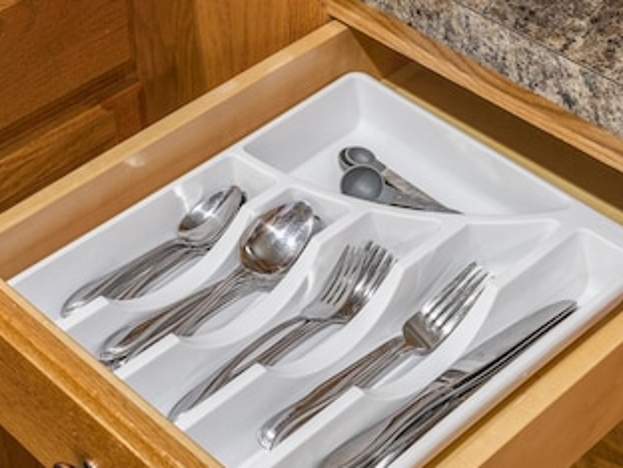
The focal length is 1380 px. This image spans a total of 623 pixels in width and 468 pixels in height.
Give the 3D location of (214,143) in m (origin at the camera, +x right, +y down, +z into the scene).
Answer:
(-0.07, -0.07, 1.06)

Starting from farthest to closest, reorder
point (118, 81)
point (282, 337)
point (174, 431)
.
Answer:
point (118, 81), point (282, 337), point (174, 431)

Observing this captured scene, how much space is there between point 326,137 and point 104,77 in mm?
210

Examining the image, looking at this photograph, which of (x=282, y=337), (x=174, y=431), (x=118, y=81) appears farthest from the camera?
(x=118, y=81)

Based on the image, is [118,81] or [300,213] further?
[118,81]

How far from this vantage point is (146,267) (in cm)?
98

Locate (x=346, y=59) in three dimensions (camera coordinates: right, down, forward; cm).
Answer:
(3, -14, 111)

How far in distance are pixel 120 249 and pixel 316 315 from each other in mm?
149

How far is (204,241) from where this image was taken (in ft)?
3.30

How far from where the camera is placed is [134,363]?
2.94ft

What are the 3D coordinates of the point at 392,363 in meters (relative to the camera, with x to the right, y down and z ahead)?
(0.06, 0.09, 0.94)

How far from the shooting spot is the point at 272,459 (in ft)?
2.70

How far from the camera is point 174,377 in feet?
3.02

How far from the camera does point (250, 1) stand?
114 cm

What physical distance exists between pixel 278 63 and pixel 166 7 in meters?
0.18

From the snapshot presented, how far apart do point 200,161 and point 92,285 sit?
142mm

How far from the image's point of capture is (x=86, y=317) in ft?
3.05

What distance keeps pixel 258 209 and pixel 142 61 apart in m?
0.27

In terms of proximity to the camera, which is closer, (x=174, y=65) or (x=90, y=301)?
(x=90, y=301)

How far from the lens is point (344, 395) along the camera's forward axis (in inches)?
34.5

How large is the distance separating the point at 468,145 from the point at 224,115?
186 millimetres

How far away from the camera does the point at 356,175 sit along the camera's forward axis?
1067 millimetres

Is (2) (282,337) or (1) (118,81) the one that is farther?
(1) (118,81)
